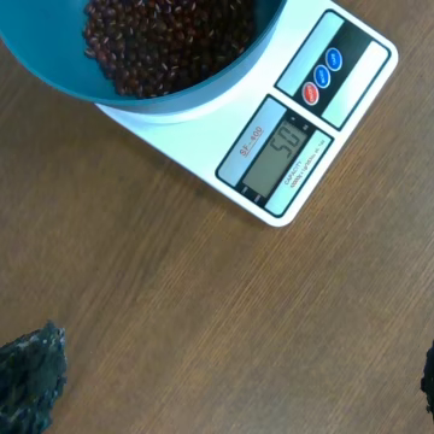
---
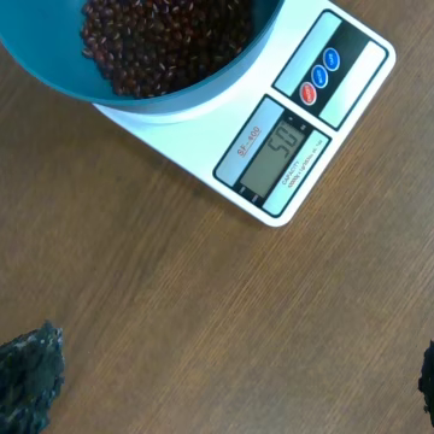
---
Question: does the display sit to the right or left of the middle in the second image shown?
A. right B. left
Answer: A. right

